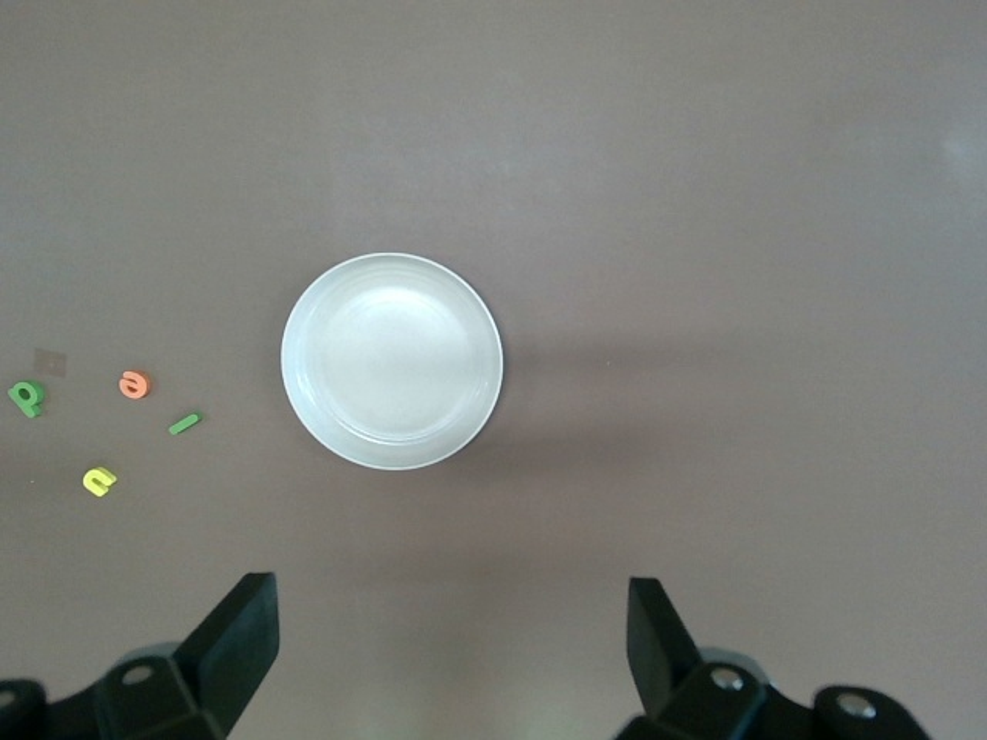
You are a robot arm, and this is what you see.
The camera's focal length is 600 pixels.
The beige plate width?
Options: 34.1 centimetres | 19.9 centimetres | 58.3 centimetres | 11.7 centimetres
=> 19.9 centimetres
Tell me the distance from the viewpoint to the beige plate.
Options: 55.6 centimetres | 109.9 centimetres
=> 55.6 centimetres
